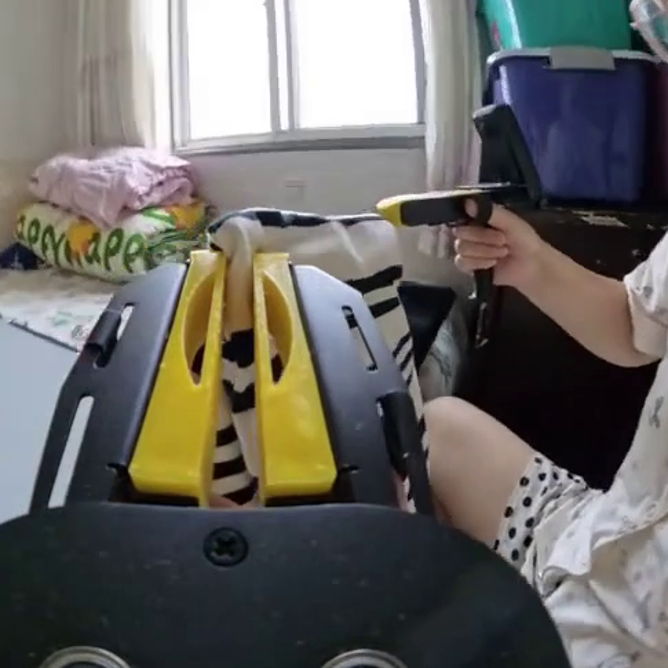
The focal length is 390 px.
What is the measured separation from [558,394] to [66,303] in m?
1.82

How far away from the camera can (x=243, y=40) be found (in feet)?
6.27

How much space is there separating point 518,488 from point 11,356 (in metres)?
1.28

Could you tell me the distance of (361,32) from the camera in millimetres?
1715

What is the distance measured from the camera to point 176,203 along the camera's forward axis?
1.89 metres

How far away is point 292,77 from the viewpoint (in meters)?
1.89

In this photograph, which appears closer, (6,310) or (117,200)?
(6,310)

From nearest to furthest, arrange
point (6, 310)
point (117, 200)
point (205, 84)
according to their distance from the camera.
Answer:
point (6, 310) → point (117, 200) → point (205, 84)

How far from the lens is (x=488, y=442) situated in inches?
28.14

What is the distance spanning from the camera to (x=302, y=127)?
6.654 ft

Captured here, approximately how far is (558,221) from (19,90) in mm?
3276

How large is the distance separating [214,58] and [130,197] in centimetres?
125.9

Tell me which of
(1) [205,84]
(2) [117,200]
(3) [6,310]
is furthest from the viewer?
(1) [205,84]

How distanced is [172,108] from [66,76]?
102.7 centimetres

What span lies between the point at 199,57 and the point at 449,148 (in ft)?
6.14

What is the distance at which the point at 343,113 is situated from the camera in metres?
1.94

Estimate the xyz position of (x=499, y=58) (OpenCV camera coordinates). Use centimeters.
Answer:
(51.6, -71.9, 87.6)

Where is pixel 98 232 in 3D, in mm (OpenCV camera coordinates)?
(-1153, -472, 1615)

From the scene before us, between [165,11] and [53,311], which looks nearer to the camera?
[53,311]

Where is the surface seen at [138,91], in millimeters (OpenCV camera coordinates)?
(-1177, -1492, 1861)

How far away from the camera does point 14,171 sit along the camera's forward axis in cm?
188.7

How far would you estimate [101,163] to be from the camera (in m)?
1.65
